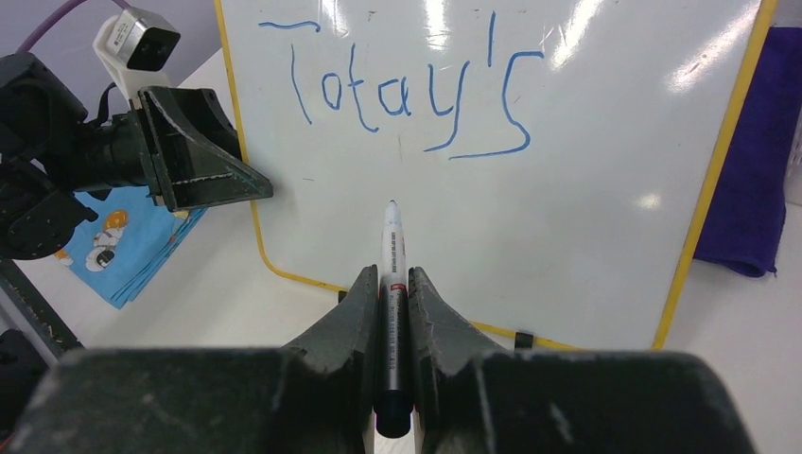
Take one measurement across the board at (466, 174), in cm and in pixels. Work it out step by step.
Actual size ≈ 32.5 cm
Opposite edges: (266, 174), (718, 174)
Apparent size = 718 - 266 = 452 px
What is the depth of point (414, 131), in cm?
28.9
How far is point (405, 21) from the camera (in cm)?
26.1
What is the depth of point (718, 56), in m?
0.204
